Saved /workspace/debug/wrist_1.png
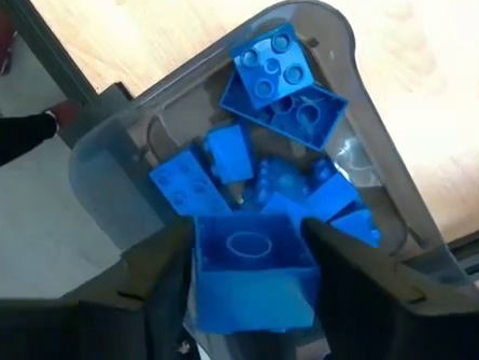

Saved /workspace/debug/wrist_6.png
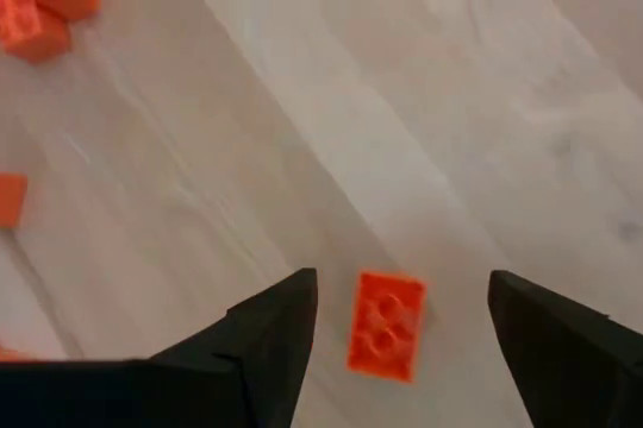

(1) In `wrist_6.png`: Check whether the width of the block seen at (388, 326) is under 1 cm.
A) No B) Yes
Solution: A) No
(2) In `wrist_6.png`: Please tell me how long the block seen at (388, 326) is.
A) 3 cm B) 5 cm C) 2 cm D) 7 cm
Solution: B) 5 cm
